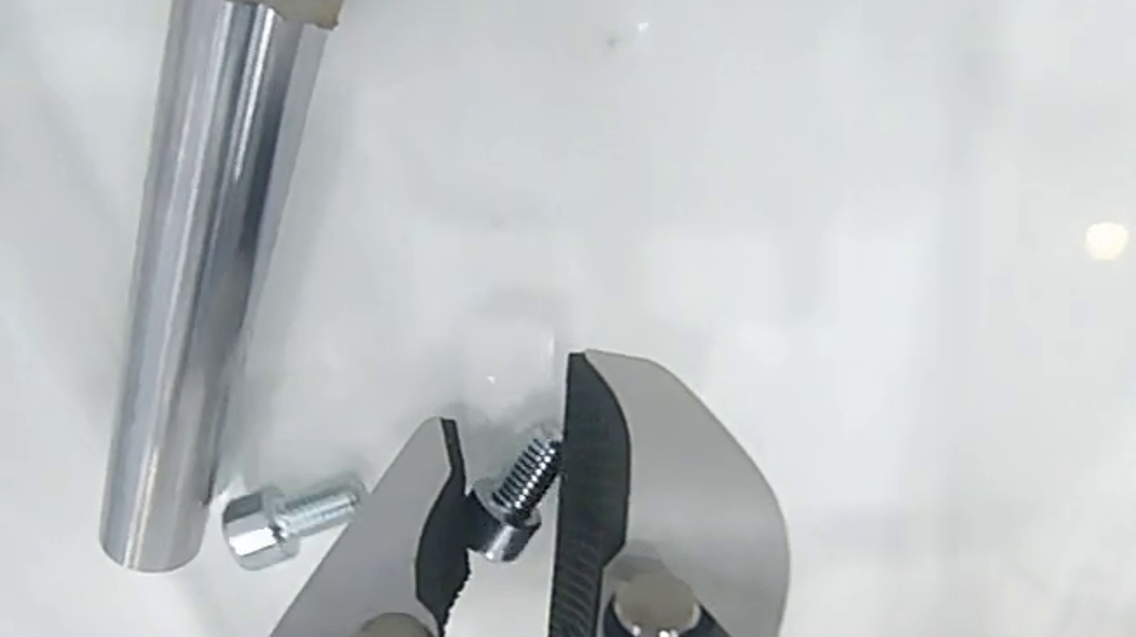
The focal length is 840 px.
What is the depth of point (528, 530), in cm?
13.5
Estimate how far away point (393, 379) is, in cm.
13.2
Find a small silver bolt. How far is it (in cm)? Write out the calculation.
Position in the image: (504, 507)
Edge pixels: (486, 557), (535, 425)
Span in pixels = √((535 - 486)² + (557 - 425)²) = 141 px
Real span ≈ 2.2 cm
Depth = focal length · real span / span in pixels = 840 · 2.2 / 141 = 13.1 cm
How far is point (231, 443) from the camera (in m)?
0.14
